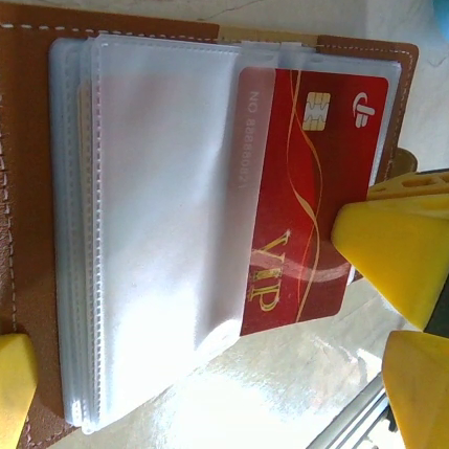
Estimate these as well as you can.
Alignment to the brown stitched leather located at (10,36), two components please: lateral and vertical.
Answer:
33 mm left and 67 mm up
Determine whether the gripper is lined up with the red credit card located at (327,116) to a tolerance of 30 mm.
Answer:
no
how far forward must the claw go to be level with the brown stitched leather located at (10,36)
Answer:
5 mm
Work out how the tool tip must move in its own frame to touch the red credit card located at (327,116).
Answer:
35 mm right, 41 mm up and 50 mm forward
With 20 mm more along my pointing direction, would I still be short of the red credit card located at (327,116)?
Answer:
yes
